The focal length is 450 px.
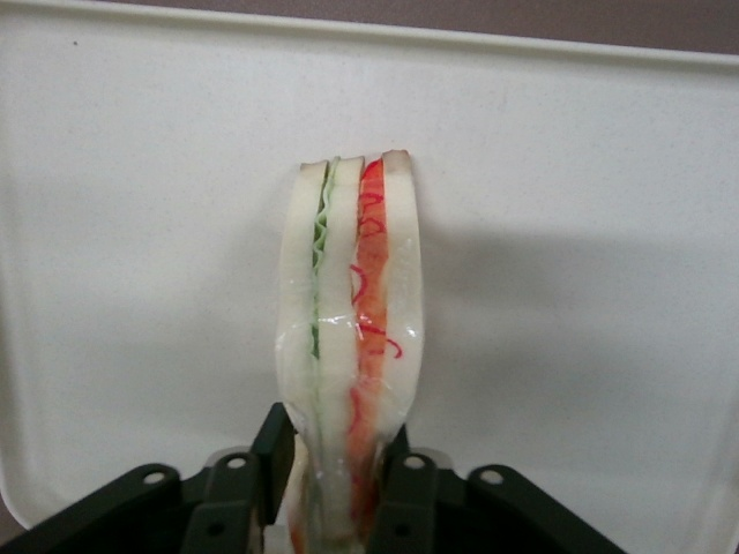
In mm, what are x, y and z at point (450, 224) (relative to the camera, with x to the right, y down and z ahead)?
(34, -26, 196)

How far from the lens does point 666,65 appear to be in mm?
174

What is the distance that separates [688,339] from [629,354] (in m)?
0.026

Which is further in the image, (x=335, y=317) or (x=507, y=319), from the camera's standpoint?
(x=507, y=319)

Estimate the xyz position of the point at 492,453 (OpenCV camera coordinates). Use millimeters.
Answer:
(61, 86, 225)

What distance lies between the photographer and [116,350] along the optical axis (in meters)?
0.222

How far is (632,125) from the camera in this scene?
0.181 metres

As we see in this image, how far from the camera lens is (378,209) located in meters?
0.155

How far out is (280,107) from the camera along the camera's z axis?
187 mm

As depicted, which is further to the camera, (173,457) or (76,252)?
(173,457)

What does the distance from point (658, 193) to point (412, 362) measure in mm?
134

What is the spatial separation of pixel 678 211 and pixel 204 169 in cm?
20.4

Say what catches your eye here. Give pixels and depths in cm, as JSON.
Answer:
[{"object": "sandwich", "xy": [350, 335], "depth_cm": 14.0}]

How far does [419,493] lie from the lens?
0.335 feet

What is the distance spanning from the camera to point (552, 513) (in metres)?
0.096

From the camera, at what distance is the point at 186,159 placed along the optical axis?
195mm

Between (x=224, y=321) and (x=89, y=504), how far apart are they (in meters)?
0.120

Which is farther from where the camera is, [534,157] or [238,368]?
[238,368]
